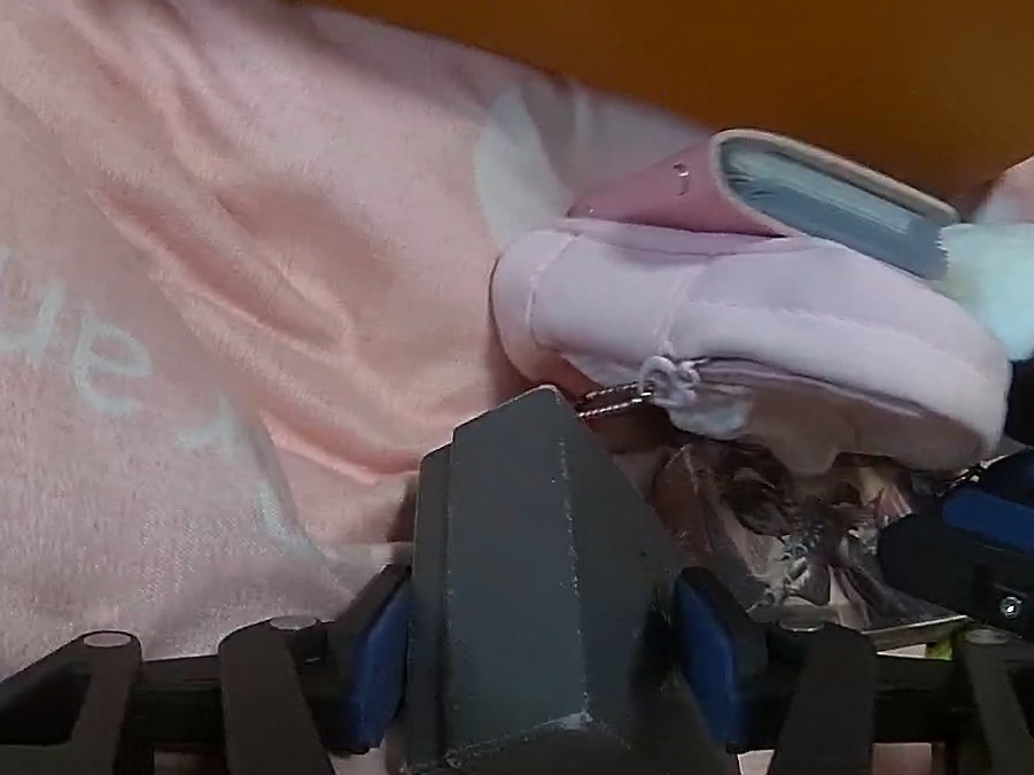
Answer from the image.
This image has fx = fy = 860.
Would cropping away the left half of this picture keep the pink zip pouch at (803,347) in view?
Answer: yes
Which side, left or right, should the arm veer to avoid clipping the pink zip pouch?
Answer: left
